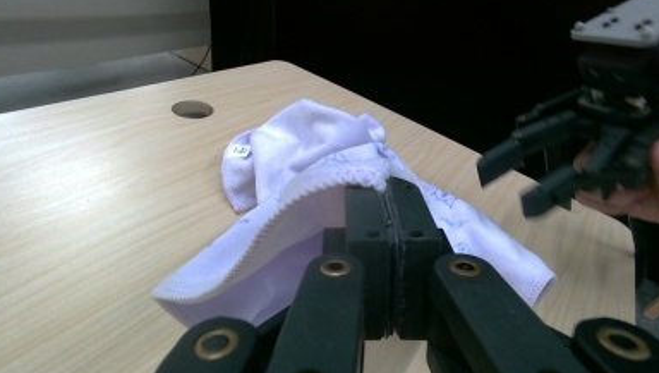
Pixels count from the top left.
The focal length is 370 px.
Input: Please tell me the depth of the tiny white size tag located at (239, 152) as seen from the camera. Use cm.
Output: Looks like 36.1 centimeters.
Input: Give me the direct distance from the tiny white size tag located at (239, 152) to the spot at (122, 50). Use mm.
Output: approx 1422 millimeters
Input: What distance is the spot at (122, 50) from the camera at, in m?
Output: That's 1.479 meters.
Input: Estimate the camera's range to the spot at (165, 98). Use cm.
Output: The spot at (165, 98) sits about 48.2 centimeters away.
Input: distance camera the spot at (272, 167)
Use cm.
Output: About 33.0 centimeters.
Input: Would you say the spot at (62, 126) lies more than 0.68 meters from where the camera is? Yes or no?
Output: No
